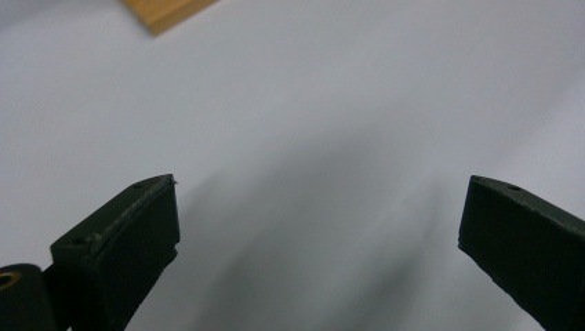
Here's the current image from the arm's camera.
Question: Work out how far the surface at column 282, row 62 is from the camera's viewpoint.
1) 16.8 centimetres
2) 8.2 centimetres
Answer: 1

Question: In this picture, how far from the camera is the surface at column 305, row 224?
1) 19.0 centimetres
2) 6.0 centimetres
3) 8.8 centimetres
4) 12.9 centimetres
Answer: 4

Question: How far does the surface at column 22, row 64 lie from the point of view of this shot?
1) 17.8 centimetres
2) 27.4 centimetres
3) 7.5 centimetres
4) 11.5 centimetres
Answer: 1

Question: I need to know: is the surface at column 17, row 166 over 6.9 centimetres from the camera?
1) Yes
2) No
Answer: 1

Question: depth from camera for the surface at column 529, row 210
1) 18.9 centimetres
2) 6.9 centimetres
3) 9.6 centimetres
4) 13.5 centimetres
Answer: 2

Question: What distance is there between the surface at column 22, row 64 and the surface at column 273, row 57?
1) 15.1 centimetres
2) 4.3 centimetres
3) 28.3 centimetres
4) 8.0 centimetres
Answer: 1

